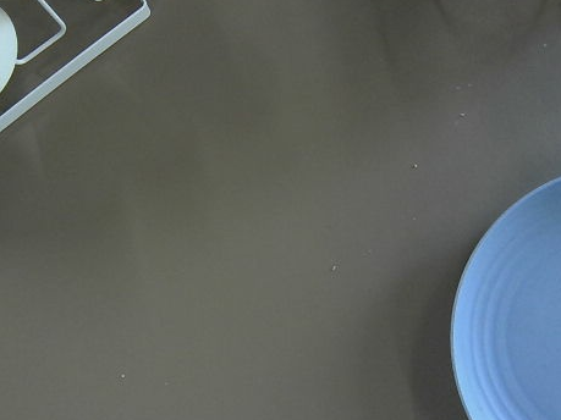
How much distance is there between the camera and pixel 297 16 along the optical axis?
0.420 meters

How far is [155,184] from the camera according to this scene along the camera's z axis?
403 mm

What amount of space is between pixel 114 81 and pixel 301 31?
141 millimetres

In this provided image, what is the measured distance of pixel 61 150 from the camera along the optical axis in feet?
1.335

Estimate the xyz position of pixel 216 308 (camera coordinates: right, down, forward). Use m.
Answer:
(-0.044, 0.068, 0.391)

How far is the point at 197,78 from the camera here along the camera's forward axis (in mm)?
414

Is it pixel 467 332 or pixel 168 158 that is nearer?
pixel 467 332

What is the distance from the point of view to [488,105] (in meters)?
0.410

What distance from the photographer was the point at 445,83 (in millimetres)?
413

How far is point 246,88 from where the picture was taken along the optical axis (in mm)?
413

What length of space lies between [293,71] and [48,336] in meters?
0.256

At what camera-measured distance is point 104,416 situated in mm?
380

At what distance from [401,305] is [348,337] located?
0.042 meters

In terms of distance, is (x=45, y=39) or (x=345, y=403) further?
(x=45, y=39)

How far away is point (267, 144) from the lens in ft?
1.335

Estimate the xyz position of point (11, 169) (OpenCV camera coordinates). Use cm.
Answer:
(-19.5, -3.0, 40.5)

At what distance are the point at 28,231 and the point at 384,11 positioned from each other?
0.301 meters

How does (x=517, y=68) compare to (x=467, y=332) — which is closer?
(x=467, y=332)

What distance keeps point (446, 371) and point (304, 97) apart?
21.4cm

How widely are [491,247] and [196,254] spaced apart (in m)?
0.198

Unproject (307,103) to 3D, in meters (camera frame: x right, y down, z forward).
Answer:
(0.019, -0.076, 0.411)
